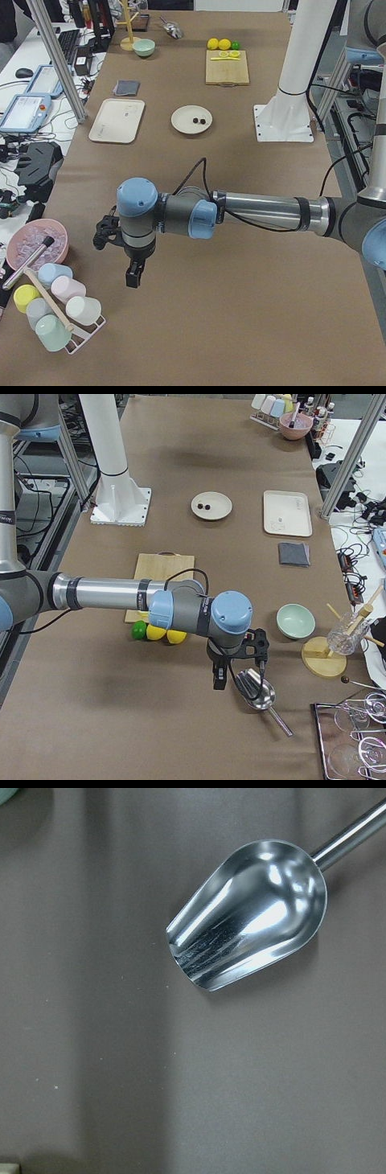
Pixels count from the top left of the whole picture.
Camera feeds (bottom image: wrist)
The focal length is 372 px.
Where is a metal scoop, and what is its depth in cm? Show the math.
Pixel: (248, 915)
Edge pixels: (257, 841), (327, 906)
Span in pixels = √((327 − 257)² + (906 − 841)²) = 96 px
True span ≈ 8.0 cm
Depth = focal length × true span / span in pixels = 372 × 8.0 / 96 = 31.0 cm
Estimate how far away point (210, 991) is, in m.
0.348
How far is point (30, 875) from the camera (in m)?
0.347
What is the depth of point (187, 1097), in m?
0.351
